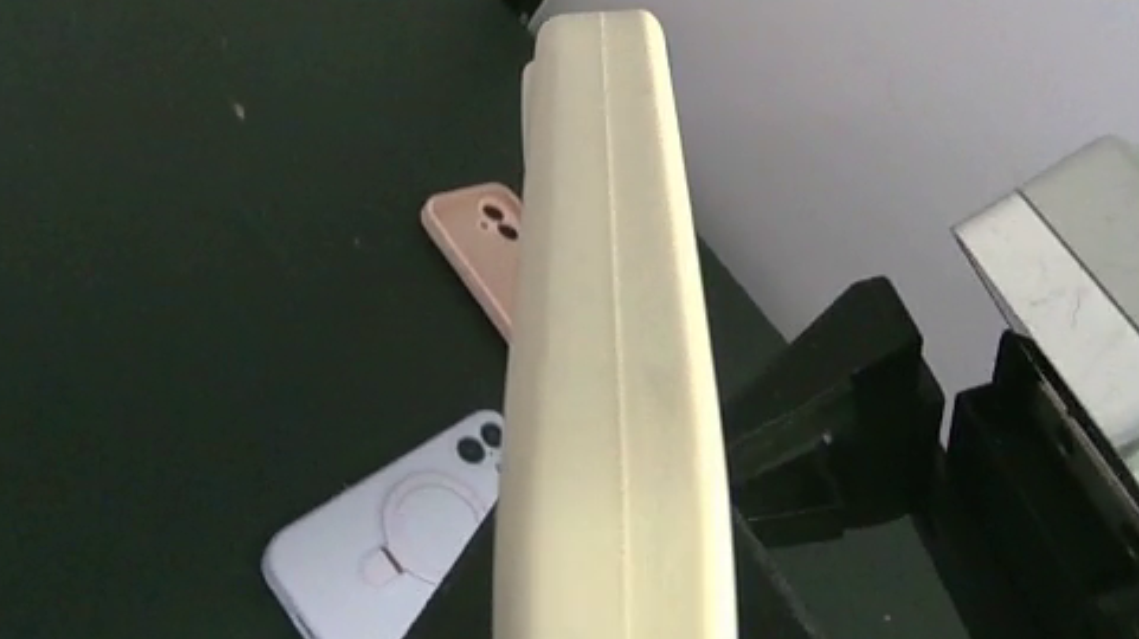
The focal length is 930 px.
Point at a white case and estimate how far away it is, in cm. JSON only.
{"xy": [614, 517], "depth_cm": 6.0}
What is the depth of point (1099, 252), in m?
0.105
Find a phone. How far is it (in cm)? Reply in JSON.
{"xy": [356, 566], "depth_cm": 40.3}
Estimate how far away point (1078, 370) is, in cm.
10.0
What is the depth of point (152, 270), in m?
0.454
